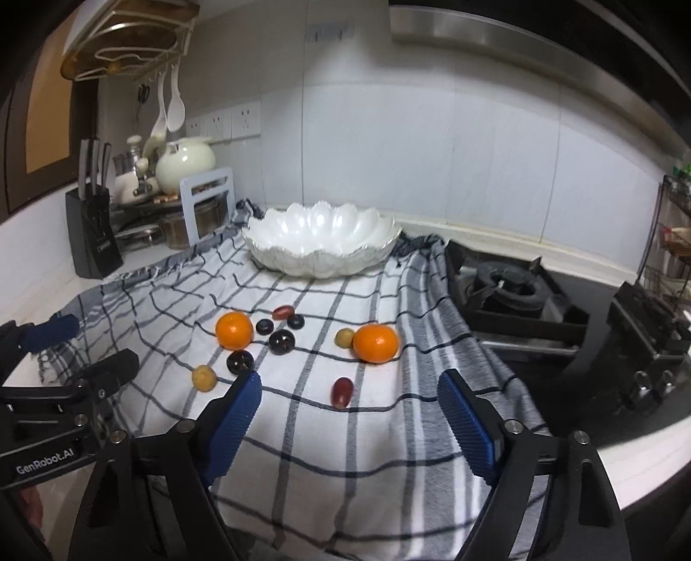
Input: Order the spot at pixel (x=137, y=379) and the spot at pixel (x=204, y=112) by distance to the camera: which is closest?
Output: The spot at pixel (x=137, y=379)
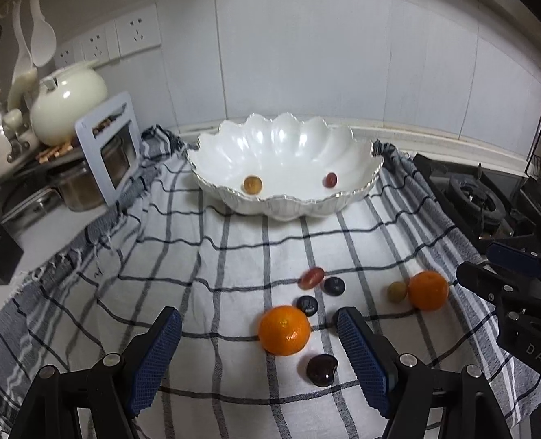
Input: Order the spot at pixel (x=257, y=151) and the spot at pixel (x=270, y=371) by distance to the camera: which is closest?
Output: The spot at pixel (x=270, y=371)
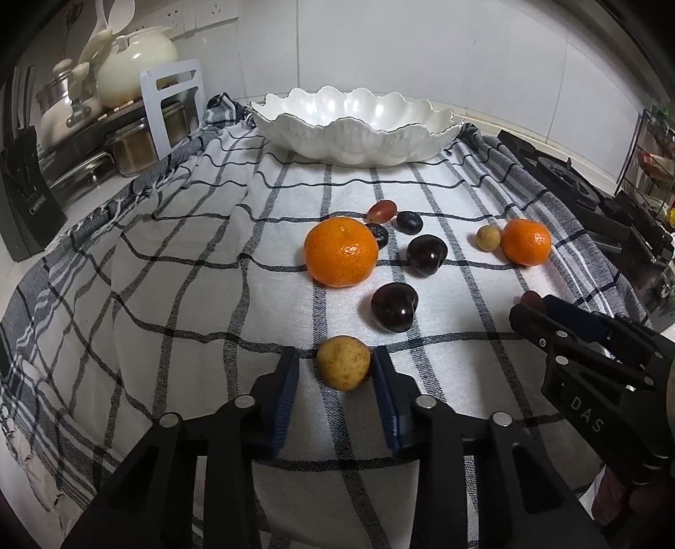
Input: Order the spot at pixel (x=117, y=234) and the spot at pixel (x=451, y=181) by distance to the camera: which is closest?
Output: The spot at pixel (x=117, y=234)
